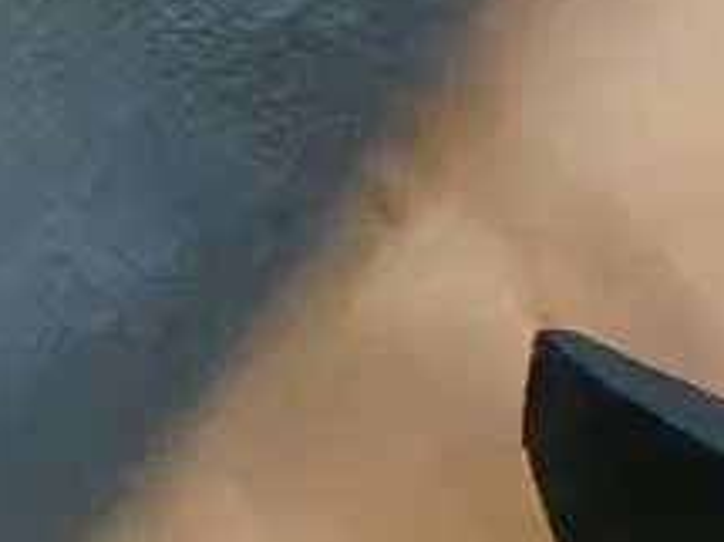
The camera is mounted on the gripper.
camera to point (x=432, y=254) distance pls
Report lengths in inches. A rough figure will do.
5 inches from the camera.
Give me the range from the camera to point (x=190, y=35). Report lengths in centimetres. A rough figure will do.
Around 13 centimetres.
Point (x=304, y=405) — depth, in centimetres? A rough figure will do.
About 13 centimetres.
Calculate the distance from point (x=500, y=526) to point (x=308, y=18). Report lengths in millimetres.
About 61 millimetres.
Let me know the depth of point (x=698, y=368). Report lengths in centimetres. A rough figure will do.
I'd estimate 12 centimetres.
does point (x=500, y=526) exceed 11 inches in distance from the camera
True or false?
false
